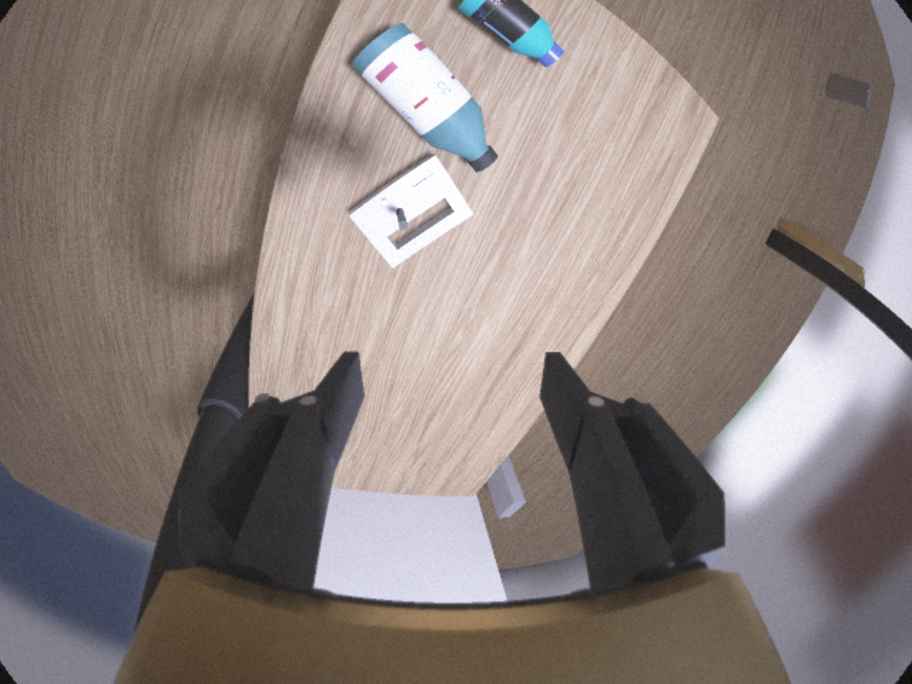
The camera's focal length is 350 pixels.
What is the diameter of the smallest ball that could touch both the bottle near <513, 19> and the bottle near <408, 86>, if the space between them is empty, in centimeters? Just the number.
6
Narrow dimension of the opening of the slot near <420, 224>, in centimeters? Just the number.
2
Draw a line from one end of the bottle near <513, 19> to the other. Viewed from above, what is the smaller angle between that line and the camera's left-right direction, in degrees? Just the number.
37
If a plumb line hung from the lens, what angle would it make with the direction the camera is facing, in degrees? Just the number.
39
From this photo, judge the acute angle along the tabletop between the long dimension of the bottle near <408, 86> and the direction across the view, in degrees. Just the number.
50
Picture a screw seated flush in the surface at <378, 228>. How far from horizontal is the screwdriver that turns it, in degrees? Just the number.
90
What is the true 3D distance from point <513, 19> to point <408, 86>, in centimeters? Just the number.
13
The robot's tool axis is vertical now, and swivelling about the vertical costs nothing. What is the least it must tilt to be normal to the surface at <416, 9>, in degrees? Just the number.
0
